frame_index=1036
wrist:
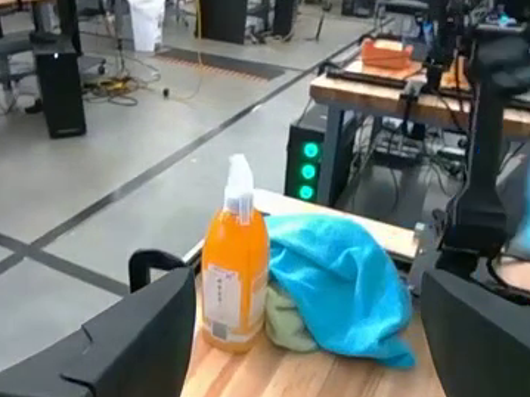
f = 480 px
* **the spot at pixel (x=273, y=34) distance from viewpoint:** 20.7 feet
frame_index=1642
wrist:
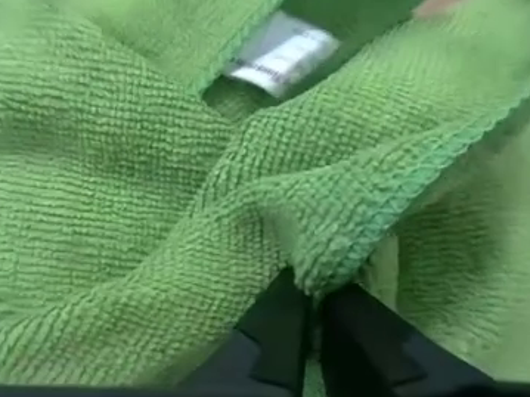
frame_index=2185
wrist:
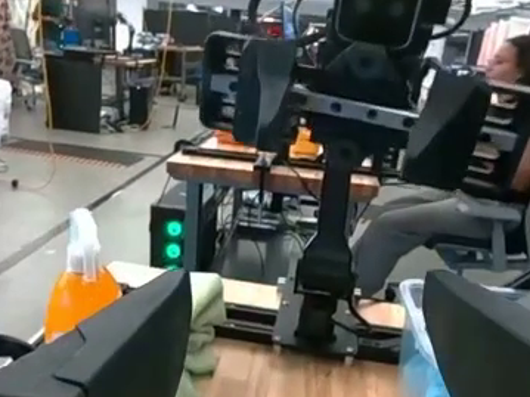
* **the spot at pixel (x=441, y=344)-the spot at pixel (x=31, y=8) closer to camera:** the spot at pixel (x=441, y=344)
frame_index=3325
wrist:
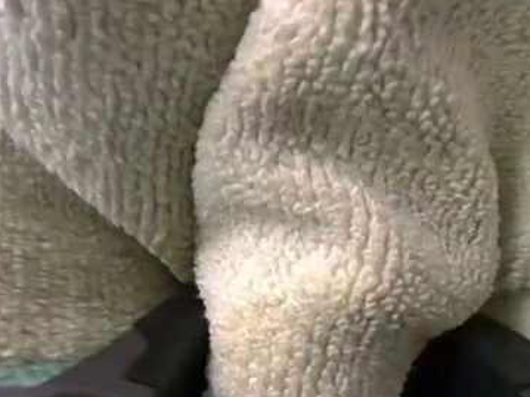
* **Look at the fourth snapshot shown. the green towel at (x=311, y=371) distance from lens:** 0.2 feet
